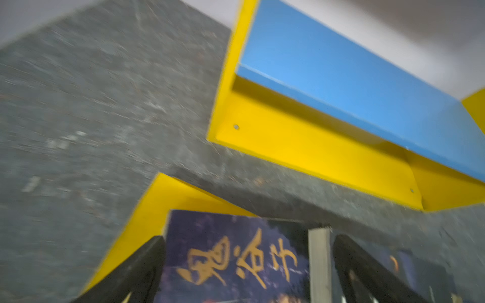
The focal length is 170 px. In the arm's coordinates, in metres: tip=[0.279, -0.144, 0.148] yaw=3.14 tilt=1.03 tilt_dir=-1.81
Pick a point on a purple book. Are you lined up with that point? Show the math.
Purple book: at (236, 262)
Where the gripper would land if lowered straight down: (213, 250)
Error right in the picture ≈ 0.024 m
Error up in the picture ≈ -0.010 m
Picture right, in the arm's axes = (cos(yaw), sin(yaw)) = (cos(3.14), sin(3.14)) = (-1.000, 0.002)
Picture up, in the arm's axes = (-sin(yaw), cos(yaw)) = (-0.002, -1.000)
Move = error right * picture right + error up * picture up = 0.024 * (-1.000, 0.002) + (-0.010) * (-0.002, -1.000) = (-0.024, 0.010) m
Goal = tip + move = (0.279, -0.144) + (-0.024, 0.010) = (0.255, -0.134) m
Distance to move = sqrt((-0.024)^2 + 0.010^2) = 0.026 m
Lined up (within 0.02 m)? 0.026 >= 0.02, so no
